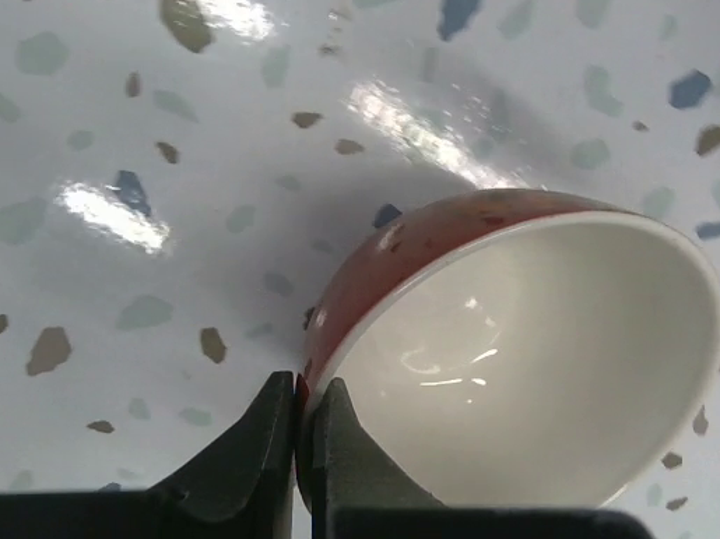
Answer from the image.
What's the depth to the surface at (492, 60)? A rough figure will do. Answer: 18 cm.
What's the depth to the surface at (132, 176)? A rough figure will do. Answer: 17 cm.
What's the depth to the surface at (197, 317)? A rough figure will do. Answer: 19 cm.
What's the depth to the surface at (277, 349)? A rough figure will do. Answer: 19 cm.
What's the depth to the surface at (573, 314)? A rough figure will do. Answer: 18 cm.
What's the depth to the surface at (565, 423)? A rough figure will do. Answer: 18 cm.
